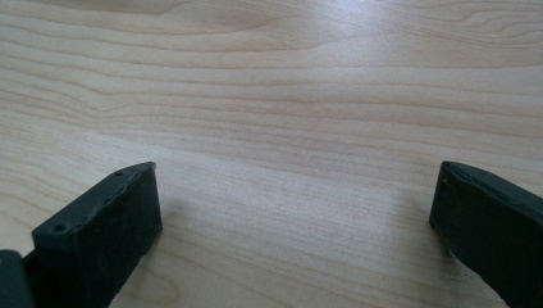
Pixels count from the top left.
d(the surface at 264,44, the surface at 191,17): 4.7 centimeters
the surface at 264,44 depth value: 14.5 centimeters
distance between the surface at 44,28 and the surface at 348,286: 20.2 centimeters
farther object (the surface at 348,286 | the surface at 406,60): The surface at 406,60
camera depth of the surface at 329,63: 13.9 centimeters
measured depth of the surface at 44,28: 15.5 centimeters
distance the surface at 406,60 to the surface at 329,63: 3.9 centimeters
